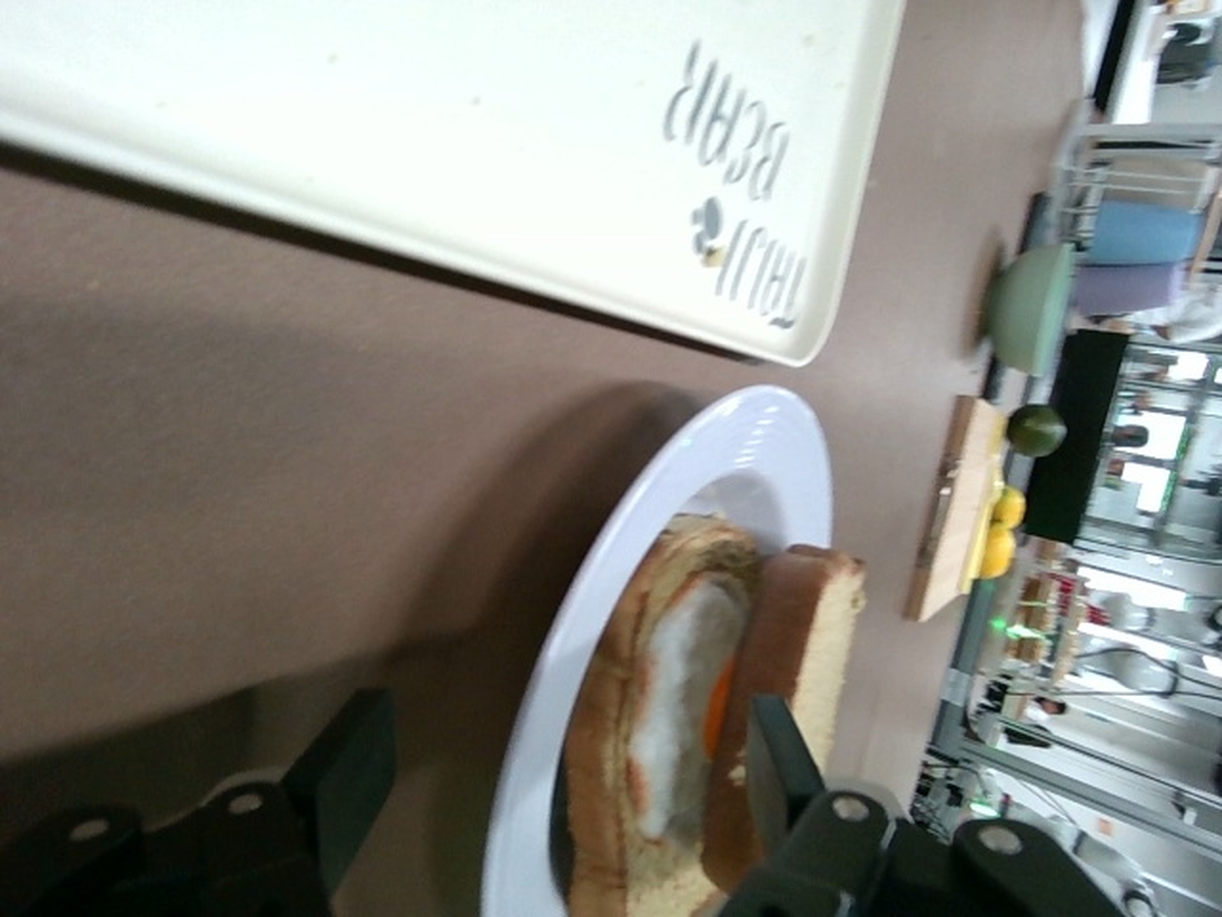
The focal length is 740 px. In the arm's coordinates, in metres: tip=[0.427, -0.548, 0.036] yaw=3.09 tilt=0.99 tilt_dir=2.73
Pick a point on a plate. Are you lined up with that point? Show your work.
Plate: pixel (749, 463)
Where the gripper would land, going straight down: (533, 727)
Error right in the image ≈ 0.115 m
Error up in the image ≈ 0.026 m
Image right, in the arm's axes = (cos(yaw), sin(yaw)) = (cos(3.09), sin(3.09)) = (-0.999, 0.052)
Image up, in the arm's axes = (-sin(yaw), cos(yaw)) = (-0.052, -0.999)
Move = error right × image right + error up × image up = 0.115 × (-0.999, 0.052) + 0.026 × (-0.052, -0.999) = (-0.116, -0.020) m
Goal = tip + move = (0.427, -0.548) + (-0.116, -0.020) = (0.311, -0.568) m
Distance to move = √((-0.116)² + (-0.020)²) = 0.118 m
Lined up (within 0.02 m)? 0.118 ≥ 0.02, so no
